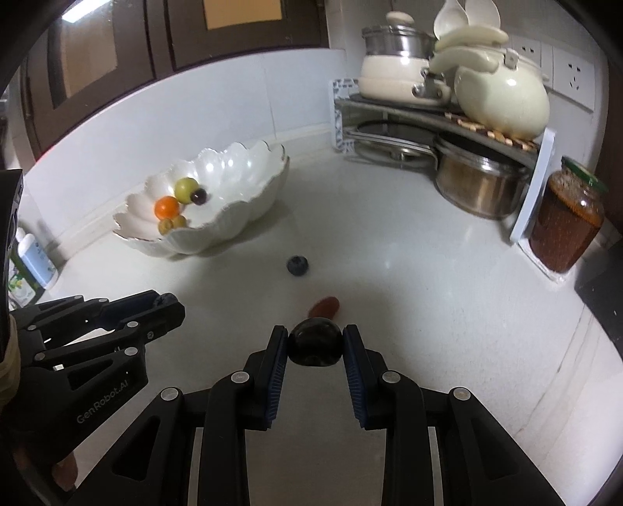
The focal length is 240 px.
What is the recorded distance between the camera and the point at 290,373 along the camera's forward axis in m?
0.178

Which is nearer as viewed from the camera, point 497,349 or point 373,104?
point 497,349

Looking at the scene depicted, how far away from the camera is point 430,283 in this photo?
0.744 feet

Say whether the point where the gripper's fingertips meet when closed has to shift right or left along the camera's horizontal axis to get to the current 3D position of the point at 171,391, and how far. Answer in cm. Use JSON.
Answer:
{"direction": "left", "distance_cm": 5.0}

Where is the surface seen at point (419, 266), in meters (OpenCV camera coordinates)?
(0.114, -0.001, 0.244)

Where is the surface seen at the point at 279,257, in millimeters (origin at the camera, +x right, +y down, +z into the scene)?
(-41, -11, 270)

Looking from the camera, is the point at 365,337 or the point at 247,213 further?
the point at 247,213

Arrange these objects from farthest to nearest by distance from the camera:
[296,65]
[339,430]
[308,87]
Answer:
1. [308,87]
2. [296,65]
3. [339,430]

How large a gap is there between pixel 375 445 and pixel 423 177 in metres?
0.424

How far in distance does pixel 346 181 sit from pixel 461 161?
0.640 feet

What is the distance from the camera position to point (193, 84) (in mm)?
307

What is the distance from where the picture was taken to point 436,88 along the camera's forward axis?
0.266 meters

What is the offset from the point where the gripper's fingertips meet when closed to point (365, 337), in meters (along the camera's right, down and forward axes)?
(0.041, 0.023, 0.065)

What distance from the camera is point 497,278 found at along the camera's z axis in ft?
0.721

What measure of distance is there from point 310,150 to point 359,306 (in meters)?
0.419

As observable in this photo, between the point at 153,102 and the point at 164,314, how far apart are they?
0.423 m

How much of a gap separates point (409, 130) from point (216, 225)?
0.484 metres

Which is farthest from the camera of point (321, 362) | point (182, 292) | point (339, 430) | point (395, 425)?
point (182, 292)

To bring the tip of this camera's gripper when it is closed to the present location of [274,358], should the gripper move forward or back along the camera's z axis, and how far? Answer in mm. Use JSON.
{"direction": "back", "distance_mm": 39}

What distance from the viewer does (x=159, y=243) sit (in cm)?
22.2

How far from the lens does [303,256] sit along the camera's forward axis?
25.0 centimetres

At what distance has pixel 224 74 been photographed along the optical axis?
320 mm

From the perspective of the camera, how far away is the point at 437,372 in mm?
163

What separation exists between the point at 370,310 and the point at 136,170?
1.625ft

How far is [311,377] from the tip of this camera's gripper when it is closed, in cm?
6.6

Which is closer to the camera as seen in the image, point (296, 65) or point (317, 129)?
point (296, 65)

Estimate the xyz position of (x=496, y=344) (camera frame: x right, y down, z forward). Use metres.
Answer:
(0.168, 0.072, 0.168)
